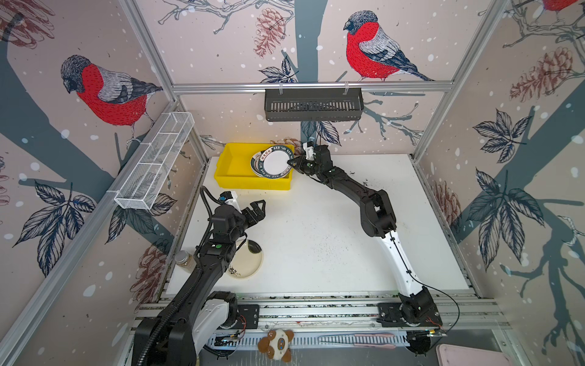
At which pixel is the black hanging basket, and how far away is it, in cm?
(281, 104), 97.2 cm
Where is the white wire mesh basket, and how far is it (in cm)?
(140, 189), 71.7 cm
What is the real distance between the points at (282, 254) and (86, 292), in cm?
58.0
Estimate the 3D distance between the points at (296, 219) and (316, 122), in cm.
50.9
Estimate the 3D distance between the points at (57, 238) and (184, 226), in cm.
52.0
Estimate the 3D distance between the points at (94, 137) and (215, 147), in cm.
61.8
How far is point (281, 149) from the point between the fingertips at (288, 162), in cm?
9.6
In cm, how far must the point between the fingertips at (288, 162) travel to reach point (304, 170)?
10.8
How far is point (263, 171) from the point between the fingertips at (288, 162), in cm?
13.0
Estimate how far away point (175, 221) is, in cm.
101.3
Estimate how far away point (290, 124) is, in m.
1.148
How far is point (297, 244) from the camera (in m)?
0.910
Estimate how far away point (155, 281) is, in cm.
85.3
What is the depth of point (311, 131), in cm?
118.8
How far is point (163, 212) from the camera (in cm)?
92.8
